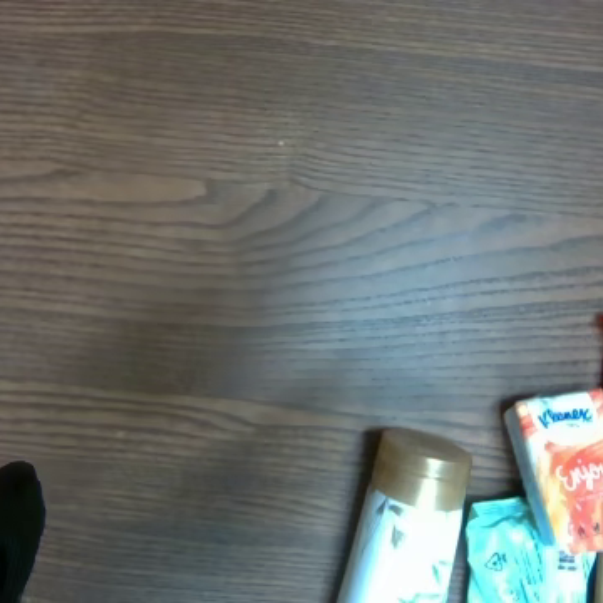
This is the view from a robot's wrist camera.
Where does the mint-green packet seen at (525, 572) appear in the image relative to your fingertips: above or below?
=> Below.
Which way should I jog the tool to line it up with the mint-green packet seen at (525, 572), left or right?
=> Right.
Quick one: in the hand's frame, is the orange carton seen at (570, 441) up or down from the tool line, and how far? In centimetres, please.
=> Down by 11.5 centimeters.
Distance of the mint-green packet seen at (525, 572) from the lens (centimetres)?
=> 28.0 centimeters.
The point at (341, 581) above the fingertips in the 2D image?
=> No.
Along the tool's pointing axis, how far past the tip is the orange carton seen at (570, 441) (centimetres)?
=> 14.9 centimeters.
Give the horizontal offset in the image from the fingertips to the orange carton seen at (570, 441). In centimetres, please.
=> Right by 13.0 centimeters.
